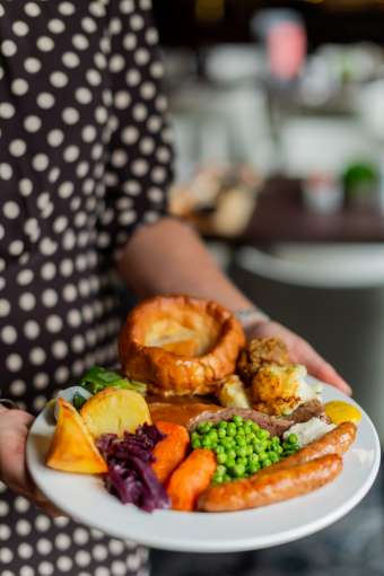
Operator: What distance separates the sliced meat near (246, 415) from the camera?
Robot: Somewhere near 0.974 m.
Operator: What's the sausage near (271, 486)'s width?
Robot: About 0.025 m.
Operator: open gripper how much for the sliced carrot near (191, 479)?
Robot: 0.027 m or so.
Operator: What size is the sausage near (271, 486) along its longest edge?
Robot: It measures roughly 0.110 m.
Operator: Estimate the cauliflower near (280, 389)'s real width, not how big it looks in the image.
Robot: The cauliflower near (280, 389): about 0.047 m.
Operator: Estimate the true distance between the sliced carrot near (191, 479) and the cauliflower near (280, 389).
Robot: Somewhere around 0.144 m.
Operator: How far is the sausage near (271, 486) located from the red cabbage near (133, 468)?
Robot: About 0.104 m, straight-line.
